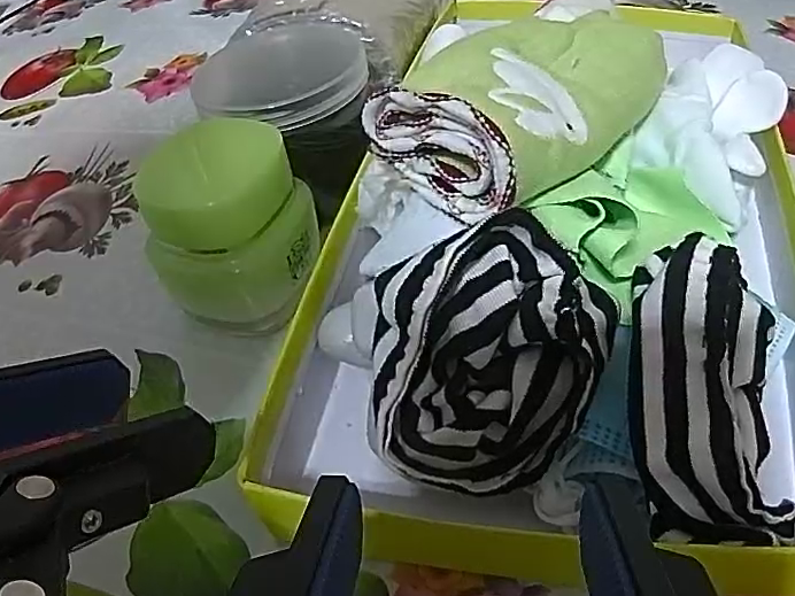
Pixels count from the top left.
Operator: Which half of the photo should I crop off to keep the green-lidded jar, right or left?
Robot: right
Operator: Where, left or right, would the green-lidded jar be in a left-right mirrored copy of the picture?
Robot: right
